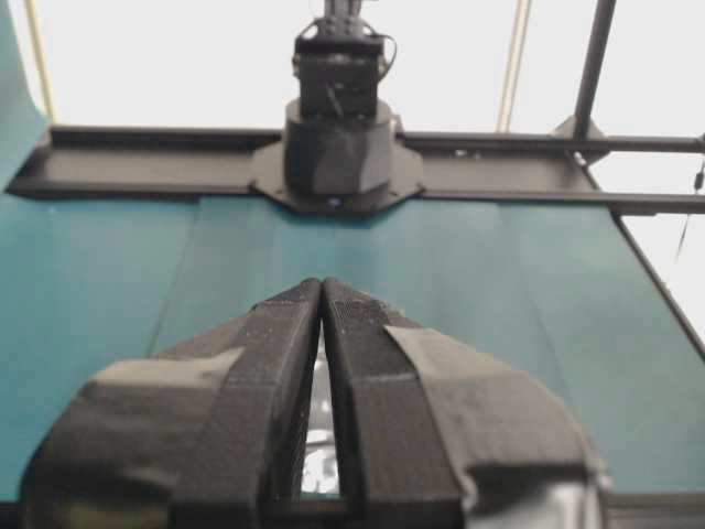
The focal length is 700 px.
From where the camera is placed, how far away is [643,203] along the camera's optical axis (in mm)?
883

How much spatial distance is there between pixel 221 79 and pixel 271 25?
0.125 meters

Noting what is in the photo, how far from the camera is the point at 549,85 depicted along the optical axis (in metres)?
1.206

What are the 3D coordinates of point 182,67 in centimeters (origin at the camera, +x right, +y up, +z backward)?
(-26.4, 32.3, -117.5)

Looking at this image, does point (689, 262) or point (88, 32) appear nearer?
point (689, 262)

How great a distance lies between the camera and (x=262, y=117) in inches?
47.01

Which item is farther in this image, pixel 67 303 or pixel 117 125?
pixel 117 125

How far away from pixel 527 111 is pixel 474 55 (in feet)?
0.458

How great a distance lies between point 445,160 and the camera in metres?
1.002

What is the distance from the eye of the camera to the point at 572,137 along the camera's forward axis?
41.34 inches

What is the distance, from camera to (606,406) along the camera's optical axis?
56.9 centimetres

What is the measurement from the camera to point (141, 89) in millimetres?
1195

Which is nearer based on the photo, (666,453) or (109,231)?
(666,453)

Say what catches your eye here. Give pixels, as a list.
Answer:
- bag [321,442]

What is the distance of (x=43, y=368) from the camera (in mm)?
594

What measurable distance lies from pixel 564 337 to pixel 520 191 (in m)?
0.305

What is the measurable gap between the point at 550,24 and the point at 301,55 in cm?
54.8

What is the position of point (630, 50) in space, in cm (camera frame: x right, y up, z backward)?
(48.1, 34.8, -115.6)
